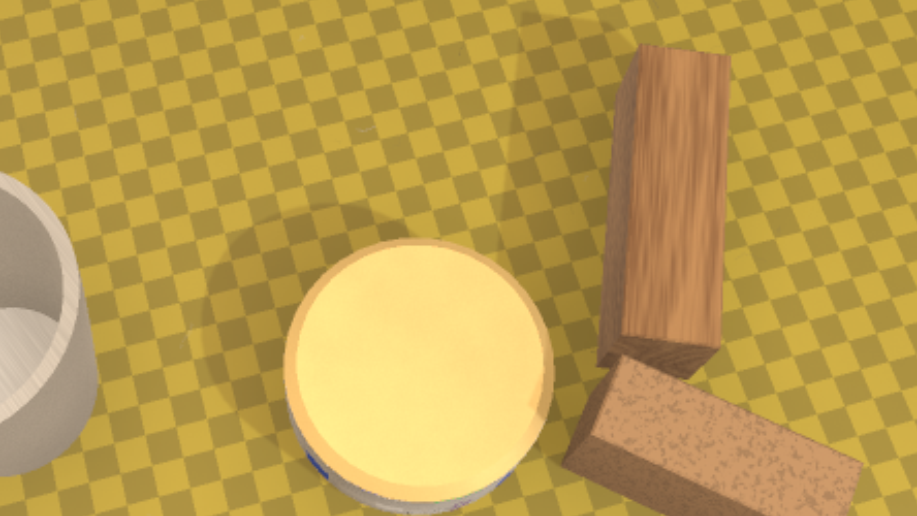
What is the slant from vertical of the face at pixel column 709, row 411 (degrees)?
90 degrees
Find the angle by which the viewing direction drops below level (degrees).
70 degrees
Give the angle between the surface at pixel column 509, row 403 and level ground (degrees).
0 degrees
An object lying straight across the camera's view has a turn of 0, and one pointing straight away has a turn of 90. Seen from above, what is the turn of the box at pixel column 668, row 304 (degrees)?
84 degrees
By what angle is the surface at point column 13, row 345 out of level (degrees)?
0 degrees
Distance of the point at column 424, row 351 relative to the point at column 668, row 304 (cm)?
8 cm
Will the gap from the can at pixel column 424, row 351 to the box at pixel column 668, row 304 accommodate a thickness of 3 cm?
no
